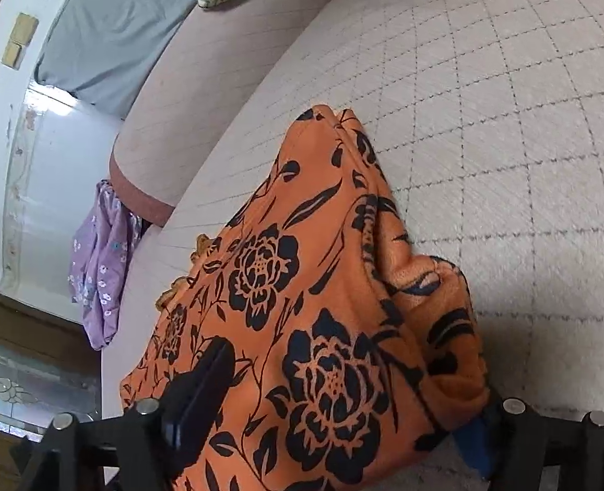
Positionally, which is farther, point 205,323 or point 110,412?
point 110,412

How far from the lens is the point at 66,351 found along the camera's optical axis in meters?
1.096

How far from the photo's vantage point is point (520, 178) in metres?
0.119

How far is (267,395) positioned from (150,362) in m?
0.300

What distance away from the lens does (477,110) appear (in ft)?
0.495

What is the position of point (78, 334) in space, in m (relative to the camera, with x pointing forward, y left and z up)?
(1.188, 1.041, -0.398)

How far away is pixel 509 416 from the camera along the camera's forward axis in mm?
63

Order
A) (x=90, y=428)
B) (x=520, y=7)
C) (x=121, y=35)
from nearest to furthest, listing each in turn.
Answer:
(x=90, y=428), (x=520, y=7), (x=121, y=35)

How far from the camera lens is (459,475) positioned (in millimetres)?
94

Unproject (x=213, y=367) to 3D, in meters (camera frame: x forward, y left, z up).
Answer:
(0.093, 0.028, -0.038)

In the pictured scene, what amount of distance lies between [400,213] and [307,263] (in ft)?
0.193

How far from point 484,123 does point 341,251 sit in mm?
105

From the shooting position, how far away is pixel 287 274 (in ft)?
0.651

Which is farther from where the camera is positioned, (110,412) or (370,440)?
(110,412)

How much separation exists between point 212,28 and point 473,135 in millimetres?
577

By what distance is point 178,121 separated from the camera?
0.596 m

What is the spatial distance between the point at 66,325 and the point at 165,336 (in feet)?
4.097

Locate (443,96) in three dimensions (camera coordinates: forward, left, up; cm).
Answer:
(17.6, -8.8, 9.6)

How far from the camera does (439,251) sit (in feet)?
0.471

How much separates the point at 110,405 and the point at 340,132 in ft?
2.702

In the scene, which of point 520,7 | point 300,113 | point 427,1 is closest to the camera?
point 520,7

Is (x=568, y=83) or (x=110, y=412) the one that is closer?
(x=568, y=83)

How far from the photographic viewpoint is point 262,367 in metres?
0.175
